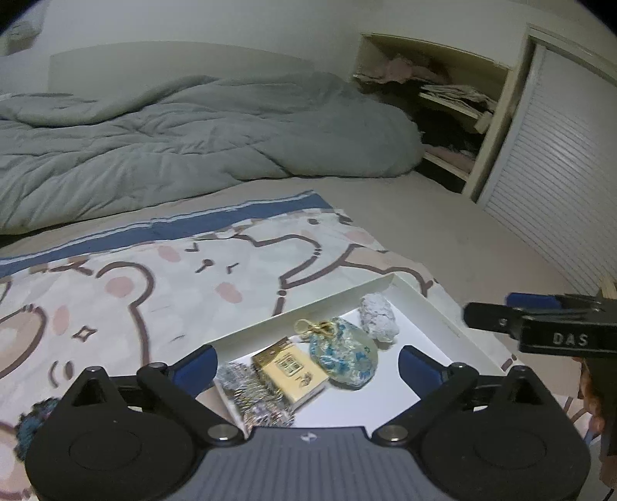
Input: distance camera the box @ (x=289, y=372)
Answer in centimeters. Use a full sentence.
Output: From the lens, the box @ (x=289, y=372) is about 30.4 cm away.
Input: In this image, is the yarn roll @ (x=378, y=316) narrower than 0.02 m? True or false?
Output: False.
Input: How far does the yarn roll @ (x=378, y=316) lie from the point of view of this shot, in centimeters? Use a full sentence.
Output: The yarn roll @ (x=378, y=316) is at a depth of 37.4 cm.
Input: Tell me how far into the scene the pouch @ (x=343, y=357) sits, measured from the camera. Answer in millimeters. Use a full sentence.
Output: From the lens, the pouch @ (x=343, y=357) is about 327 mm away.
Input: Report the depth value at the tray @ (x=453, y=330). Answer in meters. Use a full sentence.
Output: The tray @ (x=453, y=330) lies at roughly 0.383 m from the camera.
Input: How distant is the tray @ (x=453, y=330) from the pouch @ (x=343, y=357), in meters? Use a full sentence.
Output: The pouch @ (x=343, y=357) and the tray @ (x=453, y=330) are 0.182 m apart.
